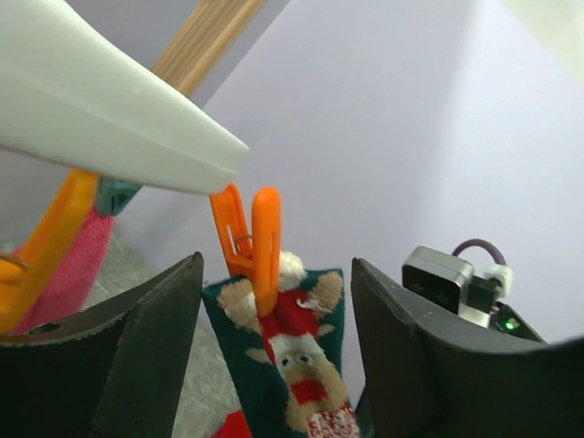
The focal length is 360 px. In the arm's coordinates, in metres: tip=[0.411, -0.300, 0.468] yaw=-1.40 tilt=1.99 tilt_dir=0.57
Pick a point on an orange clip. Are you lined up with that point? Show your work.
Orange clip: at (252, 255)
Spot straight below the gripper: (275, 264)
Gap right in the picture: about -0.010 m
Gap up in the picture: about 0.000 m
Picture right, in the arm's axes = (cos(yaw), sin(yaw)) = (cos(-1.40), sin(-1.40)) = (0.170, -0.985)
Picture up, in the arm's axes = (-sin(yaw), cos(yaw)) = (0.985, 0.170)
Move = gap right * picture right + gap up * picture up = -0.010 * (0.170, -0.985) + 0.000 * (0.985, 0.170) = (-0.002, 0.010) m
Target = tip + move = (0.411, -0.300) + (-0.002, 0.010) = (0.409, -0.290) m
Length of the move = sqrt((-0.002)^2 + 0.010^2) = 0.010 m
Lined up (within 0.02 m)? 0.010 < 0.02, so yes
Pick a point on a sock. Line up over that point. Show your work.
Sock: at (283, 356)
Spot straight below the gripper: (275, 264)
Gap right in the picture: about 0.031 m
Gap up in the picture: about -0.001 m
Picture right, in the arm's axes = (cos(yaw), sin(yaw)) = (cos(-1.40), sin(-1.40)) = (0.170, -0.985)
Picture up, in the arm's axes = (-sin(yaw), cos(yaw)) = (0.985, 0.170)
Move = gap right * picture right + gap up * picture up = 0.031 * (0.170, -0.985) + (-0.001) * (0.985, 0.170) = (0.004, -0.031) m
Target = tip + move = (0.411, -0.300) + (0.004, -0.031) = (0.415, -0.331) m
Length of the move = sqrt(0.004^2 + (-0.031)^2) = 0.031 m
Lined up to begin with (within 0.02 m)? 0.031 >= 0.02, so no
